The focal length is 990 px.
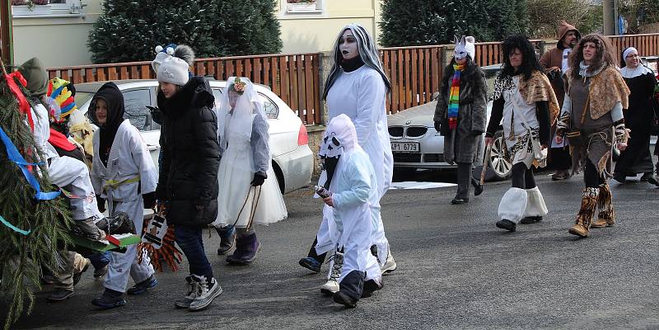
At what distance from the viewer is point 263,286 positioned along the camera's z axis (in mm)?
7496

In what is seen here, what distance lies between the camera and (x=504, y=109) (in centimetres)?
970

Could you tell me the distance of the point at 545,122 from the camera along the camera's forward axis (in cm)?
939

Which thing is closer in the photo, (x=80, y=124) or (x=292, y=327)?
(x=292, y=327)

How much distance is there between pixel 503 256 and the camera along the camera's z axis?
27.3 ft

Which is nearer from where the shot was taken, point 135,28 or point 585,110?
point 585,110

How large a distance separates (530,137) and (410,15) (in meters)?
12.8

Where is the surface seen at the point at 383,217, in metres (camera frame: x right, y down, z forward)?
(0.58, 0.56, 10.66)

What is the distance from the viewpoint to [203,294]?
684 centimetres

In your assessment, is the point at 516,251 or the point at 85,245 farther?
the point at 516,251

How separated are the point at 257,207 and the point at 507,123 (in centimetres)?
277

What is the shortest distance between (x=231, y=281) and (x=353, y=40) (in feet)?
6.85

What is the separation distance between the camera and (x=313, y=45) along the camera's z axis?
23297mm

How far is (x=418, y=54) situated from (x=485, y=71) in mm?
2514

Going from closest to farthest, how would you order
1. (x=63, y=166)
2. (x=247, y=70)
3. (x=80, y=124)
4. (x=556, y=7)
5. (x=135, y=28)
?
(x=63, y=166) → (x=80, y=124) → (x=247, y=70) → (x=135, y=28) → (x=556, y=7)

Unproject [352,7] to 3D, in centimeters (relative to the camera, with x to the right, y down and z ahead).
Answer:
(57, -381, 2403)

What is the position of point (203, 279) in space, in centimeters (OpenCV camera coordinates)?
(-88, 79, 687)

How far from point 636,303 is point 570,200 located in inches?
184

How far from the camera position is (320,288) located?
7215 mm

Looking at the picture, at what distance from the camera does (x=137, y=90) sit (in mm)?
10383

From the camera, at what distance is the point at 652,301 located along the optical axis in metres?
6.72

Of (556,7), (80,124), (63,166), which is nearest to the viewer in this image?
(63,166)

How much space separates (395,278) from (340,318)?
1259 mm
